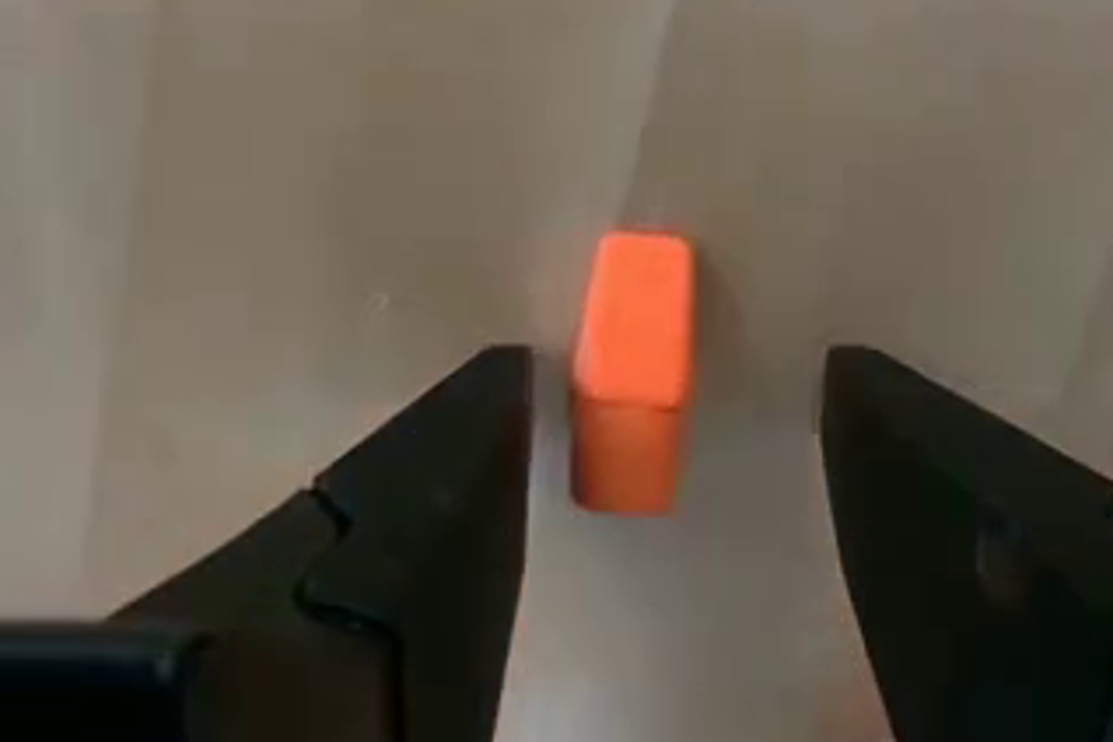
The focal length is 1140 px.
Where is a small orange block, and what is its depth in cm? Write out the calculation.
Location: (631, 369)
Edges: (629, 513), (637, 233)
Apparent size = √((637 − 629)² + (513 − 233)²) = 280 px
Real size ≈ 2.5 cm
Distance from the camera = focal length × real size / apparent size = 1140 × 2.5 / 280 = 10.2 cm
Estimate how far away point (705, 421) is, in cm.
11.0
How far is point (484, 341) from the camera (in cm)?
10.7
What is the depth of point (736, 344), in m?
0.107
